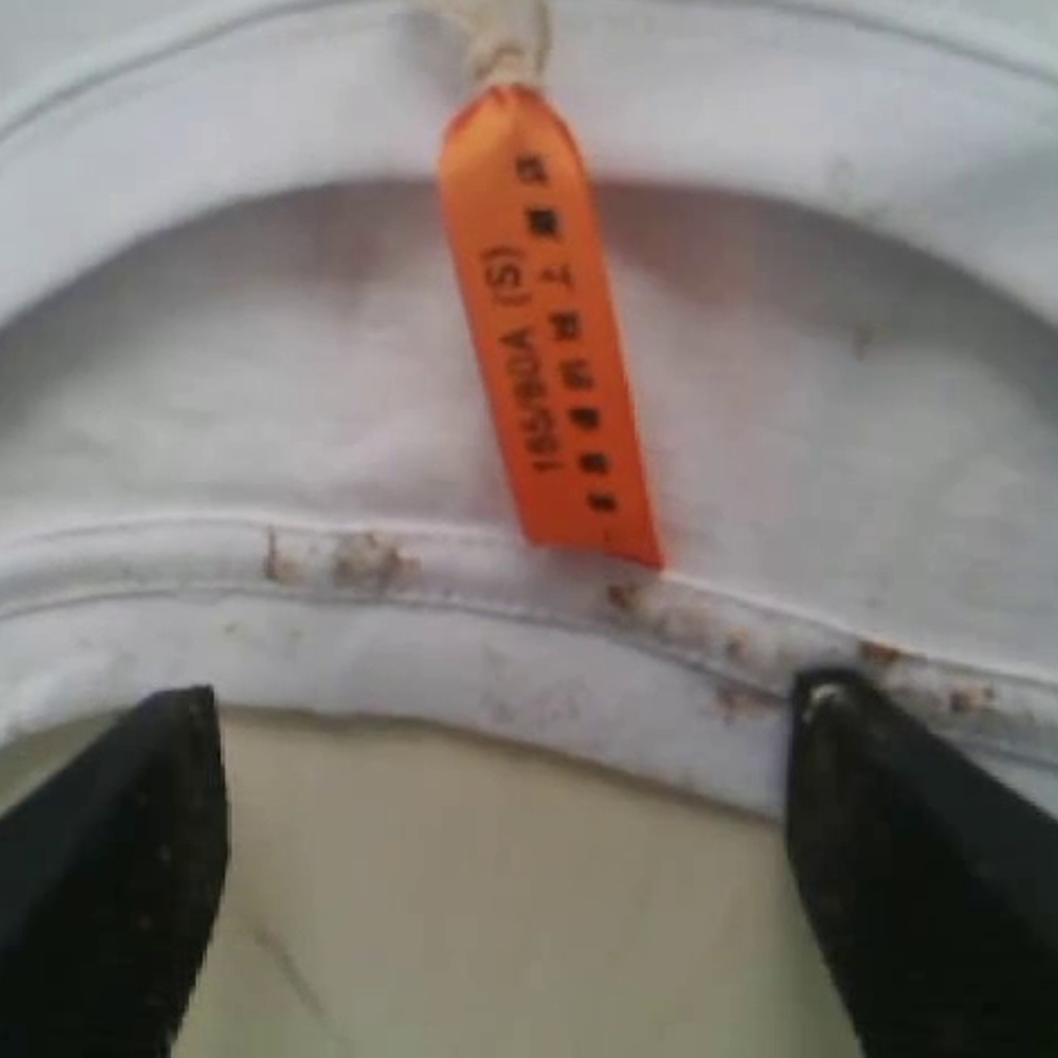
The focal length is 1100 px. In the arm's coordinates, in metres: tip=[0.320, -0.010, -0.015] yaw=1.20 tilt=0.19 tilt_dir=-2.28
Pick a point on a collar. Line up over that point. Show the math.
Collar: at (449, 633)
Spot straight below the gripper: (518, 725)
Gap right in the picture ≈ -0.008 m
Gap up in the picture ≈ 0.011 m
Picture right, in the arm's axes = (cos(yaw), sin(yaw)) = (cos(1.20), sin(1.20)) = (0.362, 0.932)
Picture up, in the arm's axes = (-sin(yaw), cos(yaw)) = (-0.932, 0.362)
Move = gap right · picture right + gap up · picture up = -0.008 · (0.362, 0.932) + 0.011 · (-0.932, 0.362) = (-0.013, -0.003) m
Target = tip + move = (0.320, -0.010) + (-0.013, -0.003) = (0.307, -0.013) m
Distance to move = √((-0.013)² + (-0.003)²) = 0.013 m
Lined up before the move (within 0.02 m)? 0.013 < 0.02, so yes
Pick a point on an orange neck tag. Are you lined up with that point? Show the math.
Orange neck tag: at (550, 316)
Spot straight below the gripper: (518, 725)
Gap right in the picture ≈ 0.005 m
Gap up in the picture ≈ 0.049 m
Picture right, in the arm's axes = (cos(yaw), sin(yaw)) = (cos(1.20), sin(1.20)) = (0.362, 0.932)
Picture up, in the arm's axes = (-sin(yaw), cos(yaw)) = (-0.932, 0.362)
Move = gap right · picture right + gap up · picture up = 0.005 · (0.362, 0.932) + 0.049 · (-0.932, 0.362) = (-0.044, 0.022) m
Target = tip + move = (0.320, -0.010) + (-0.044, 0.022) = (0.276, 0.012) m
Distance to move = √((-0.044)² + 0.022²) = 0.049 m
Lined up (within 0.02 m)? 0.049 ≥ 0.02, so no
